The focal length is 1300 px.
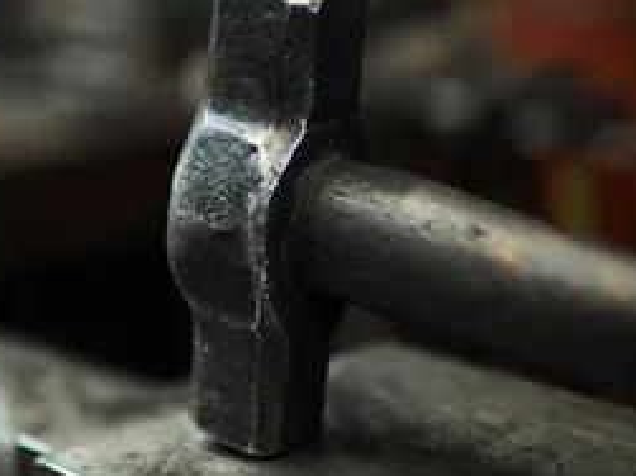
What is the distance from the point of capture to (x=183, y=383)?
615mm

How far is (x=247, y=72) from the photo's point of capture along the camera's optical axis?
0.44m

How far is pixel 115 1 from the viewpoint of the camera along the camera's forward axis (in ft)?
7.78

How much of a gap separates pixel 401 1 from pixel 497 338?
1986mm

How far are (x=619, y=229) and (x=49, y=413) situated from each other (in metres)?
0.98

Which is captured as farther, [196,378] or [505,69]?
[505,69]

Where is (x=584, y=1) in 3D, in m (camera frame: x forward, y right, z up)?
(1.57, 0.32, 0.28)

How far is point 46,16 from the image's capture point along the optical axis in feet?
7.16

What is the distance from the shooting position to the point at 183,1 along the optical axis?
2.38 metres

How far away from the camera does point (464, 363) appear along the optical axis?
1.80 ft

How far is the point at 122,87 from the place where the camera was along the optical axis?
169 centimetres

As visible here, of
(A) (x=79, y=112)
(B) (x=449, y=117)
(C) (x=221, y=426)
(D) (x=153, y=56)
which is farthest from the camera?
(D) (x=153, y=56)

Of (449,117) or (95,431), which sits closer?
(95,431)

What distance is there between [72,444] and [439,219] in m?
0.18

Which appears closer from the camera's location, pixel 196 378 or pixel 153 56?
pixel 196 378

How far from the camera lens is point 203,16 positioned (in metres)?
2.32

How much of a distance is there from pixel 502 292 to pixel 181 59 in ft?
5.43

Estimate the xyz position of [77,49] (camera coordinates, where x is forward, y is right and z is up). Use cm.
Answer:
(192, -36, 28)

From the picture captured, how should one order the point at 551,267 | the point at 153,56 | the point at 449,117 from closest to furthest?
the point at 551,267, the point at 449,117, the point at 153,56

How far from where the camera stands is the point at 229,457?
45 cm

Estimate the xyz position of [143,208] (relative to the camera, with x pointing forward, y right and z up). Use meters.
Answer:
(1.48, -0.20, 0.03)

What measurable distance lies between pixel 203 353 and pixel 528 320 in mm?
129

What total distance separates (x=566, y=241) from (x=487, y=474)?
3.7 inches
